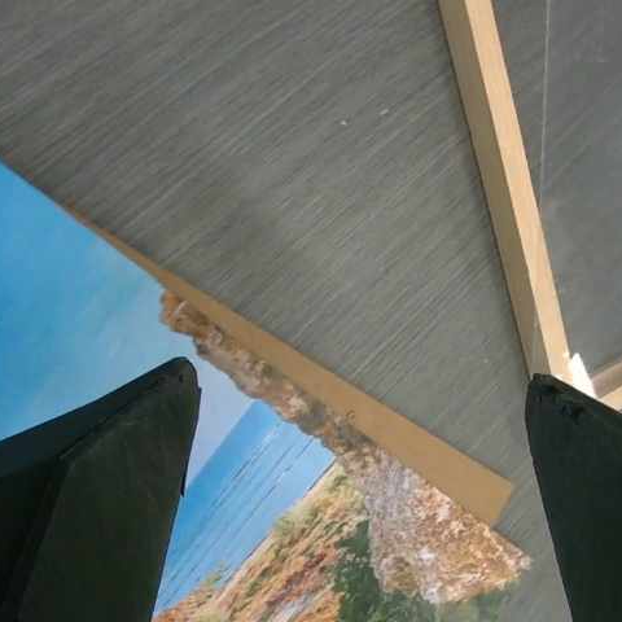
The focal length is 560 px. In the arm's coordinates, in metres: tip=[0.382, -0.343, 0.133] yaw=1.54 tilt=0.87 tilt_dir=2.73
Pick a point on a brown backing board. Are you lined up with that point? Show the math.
Brown backing board: at (461, 478)
Spot straight below the gripper: (266, 334)
Gap right in the picture ≈ 0.108 m
Gap up in the picture ≈ -0.086 m
Picture right, in the arm's axes = (cos(yaw), sin(yaw)) = (cos(1.54), sin(1.54)) = (0.031, 1.000)
Picture up, in the arm's axes = (-sin(yaw), cos(yaw)) = (-1.000, 0.031)
Move = gap right × picture right + gap up × picture up = 0.108 × (0.031, 1.000) + (-0.086) × (-1.000, 0.031) = (0.089, 0.105) m
Target = tip + move = (0.382, -0.343) + (0.089, 0.105) = (0.471, -0.238) m
Length of the move = √(0.089² + 0.105²) = 0.138 m
Lined up (within 0.02 m)? 0.138 ≥ 0.02, so no
